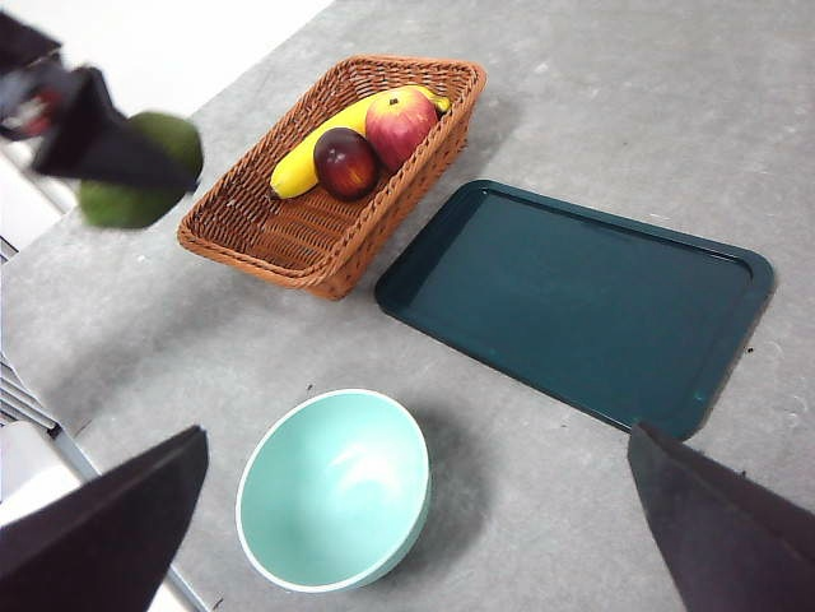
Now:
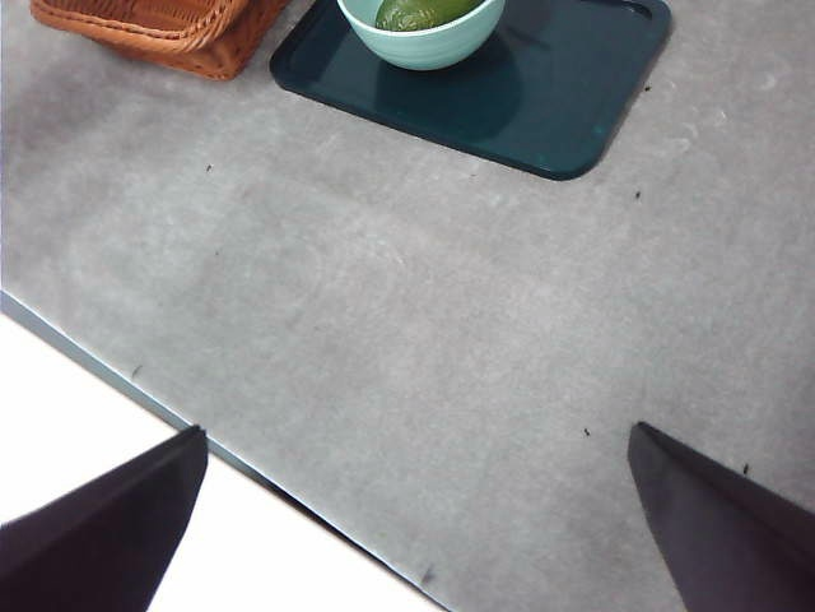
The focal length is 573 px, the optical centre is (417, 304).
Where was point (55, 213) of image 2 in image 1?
[170, 418]
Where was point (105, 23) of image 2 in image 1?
[236, 256]
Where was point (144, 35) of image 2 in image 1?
[268, 270]
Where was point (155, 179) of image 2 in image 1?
[261, 393]
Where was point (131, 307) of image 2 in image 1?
[222, 530]
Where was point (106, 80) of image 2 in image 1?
[231, 290]
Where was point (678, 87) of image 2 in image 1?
[784, 351]
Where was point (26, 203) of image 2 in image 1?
[146, 404]
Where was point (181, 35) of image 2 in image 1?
[300, 274]
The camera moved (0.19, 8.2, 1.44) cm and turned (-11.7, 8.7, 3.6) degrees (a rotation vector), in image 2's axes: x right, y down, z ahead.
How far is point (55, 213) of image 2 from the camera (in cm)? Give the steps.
In image 1: (170, 418)
Lens distortion: small
With the camera's turn undone = (170, 418) rotated by (11.7, -8.7, -3.6) degrees = (71, 323)
Parallax in y = 323 - 213 = 110 px
Pixels from centre = 323 - 304 = 19 px
Depth = (focal length * move down - pixels from centre * move ahead) / parallax = (573 * 8.2 - 19 * 1.44) / 110 = (4698.6 - 27.36) / 110 = 4671.24 / 110 = 42.5 cm
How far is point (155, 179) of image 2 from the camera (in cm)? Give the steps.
In image 1: (261, 393)
Lens distortion: small
With the camera's turn undone = (261, 393) rotated by (11.7, -8.7, -3.6) degrees = (168, 290)
Parallax in y = 290 - 179 = 111 px
Pixels from centre = 290 - 304 = -14 px
Depth = (focal length * move down - pixels from centre * move ahead) / parallax = (573 * 8.2 - (-14) * 1.44) / 111 = (4698.6 - (-20.16)) / 111 = 4718.76 / 111 = 42.5 cm
